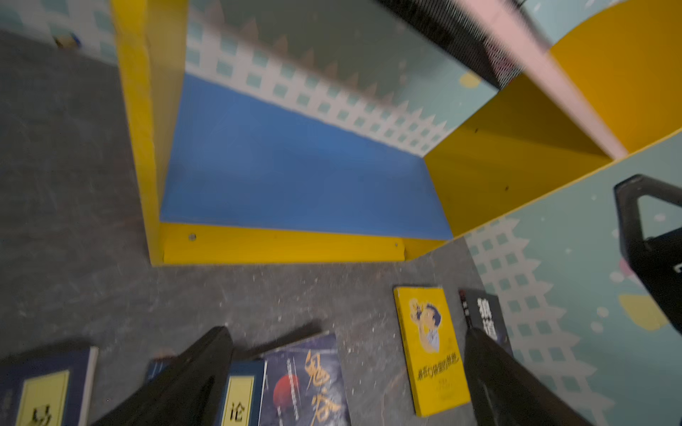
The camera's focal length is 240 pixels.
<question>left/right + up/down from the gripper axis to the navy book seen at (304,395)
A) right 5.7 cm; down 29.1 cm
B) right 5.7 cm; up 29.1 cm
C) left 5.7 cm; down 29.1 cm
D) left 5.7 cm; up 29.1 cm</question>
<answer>C)</answer>
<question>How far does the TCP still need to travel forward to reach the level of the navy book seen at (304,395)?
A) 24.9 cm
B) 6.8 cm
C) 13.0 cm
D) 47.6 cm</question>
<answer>C)</answer>
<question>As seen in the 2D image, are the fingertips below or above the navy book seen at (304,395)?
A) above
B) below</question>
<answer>A)</answer>
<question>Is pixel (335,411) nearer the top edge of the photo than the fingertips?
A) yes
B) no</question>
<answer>B)</answer>
